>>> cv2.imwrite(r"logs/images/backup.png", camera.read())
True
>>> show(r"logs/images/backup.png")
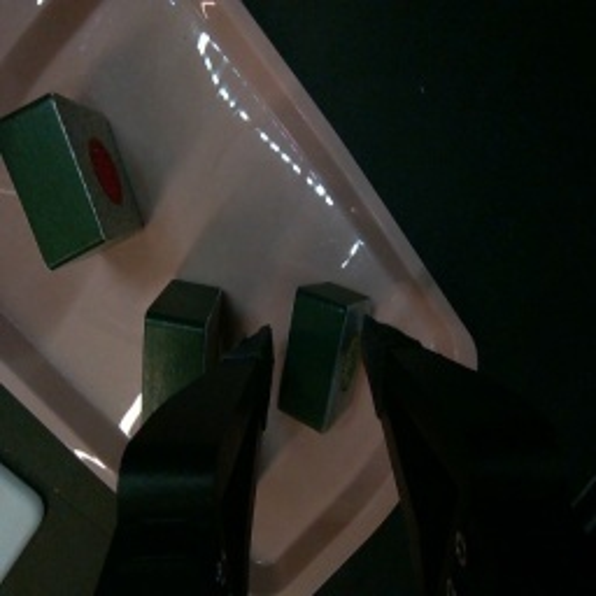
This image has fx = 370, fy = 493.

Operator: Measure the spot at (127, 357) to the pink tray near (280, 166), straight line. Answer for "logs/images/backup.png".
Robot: Approximately 9.6 centimeters
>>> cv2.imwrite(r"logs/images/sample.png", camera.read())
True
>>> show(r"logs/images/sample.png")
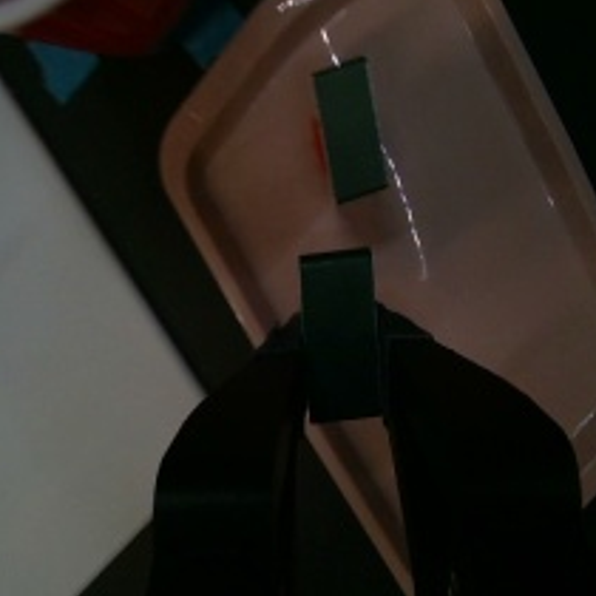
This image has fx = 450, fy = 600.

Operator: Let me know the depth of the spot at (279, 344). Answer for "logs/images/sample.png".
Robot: Approximately 11.7 centimeters
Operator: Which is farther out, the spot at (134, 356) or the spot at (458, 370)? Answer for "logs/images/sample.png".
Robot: The spot at (134, 356)
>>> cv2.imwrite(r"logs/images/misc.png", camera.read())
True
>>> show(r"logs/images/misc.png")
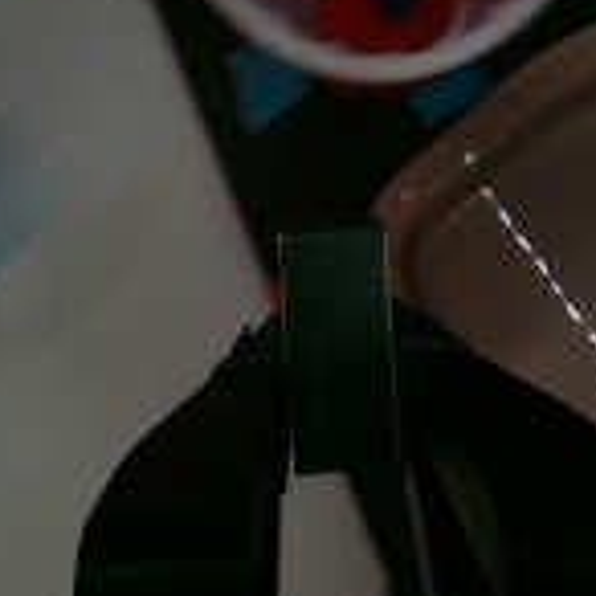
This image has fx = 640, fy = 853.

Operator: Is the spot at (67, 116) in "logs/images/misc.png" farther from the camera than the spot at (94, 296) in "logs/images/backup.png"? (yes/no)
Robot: Yes
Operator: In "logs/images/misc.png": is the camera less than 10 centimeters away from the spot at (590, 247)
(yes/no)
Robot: No
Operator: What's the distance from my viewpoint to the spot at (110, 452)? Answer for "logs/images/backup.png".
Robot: Approximately 15.9 centimeters
